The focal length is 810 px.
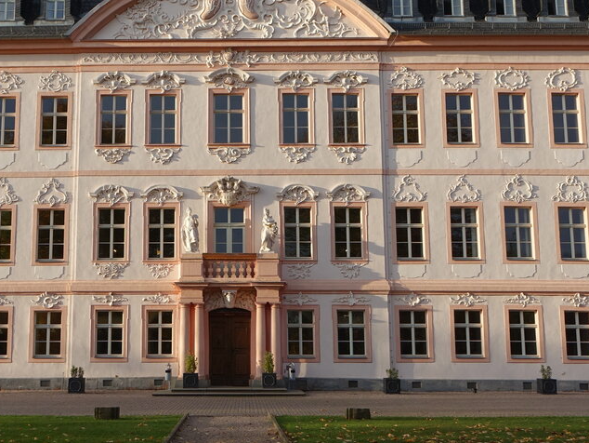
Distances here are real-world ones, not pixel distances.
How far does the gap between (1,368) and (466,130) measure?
18.4 m

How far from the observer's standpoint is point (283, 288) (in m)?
27.8

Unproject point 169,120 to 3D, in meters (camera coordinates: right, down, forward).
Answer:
(-4.52, -3.64, 29.04)

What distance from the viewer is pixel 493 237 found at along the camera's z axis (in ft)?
96.2

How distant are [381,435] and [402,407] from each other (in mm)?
7783

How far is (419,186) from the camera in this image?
29.4 meters

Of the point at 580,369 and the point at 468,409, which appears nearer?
the point at 468,409

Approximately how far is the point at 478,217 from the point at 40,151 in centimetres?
1581

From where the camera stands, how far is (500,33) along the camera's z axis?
1175 inches

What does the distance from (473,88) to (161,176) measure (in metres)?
11.7

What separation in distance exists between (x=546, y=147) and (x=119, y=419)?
19.0 m

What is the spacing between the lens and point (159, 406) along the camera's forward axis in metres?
22.2

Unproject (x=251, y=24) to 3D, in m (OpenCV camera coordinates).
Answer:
(-1.58, -7.12, 29.35)

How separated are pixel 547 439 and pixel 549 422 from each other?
3.37m

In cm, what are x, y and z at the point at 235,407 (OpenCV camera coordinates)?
(-161, 500, 2197)

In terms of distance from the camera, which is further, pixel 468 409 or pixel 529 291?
pixel 529 291

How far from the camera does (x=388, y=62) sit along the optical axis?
97.9 feet

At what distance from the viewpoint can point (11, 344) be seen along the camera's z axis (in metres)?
27.5

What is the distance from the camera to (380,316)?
28.4m

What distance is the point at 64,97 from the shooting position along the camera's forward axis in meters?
28.9
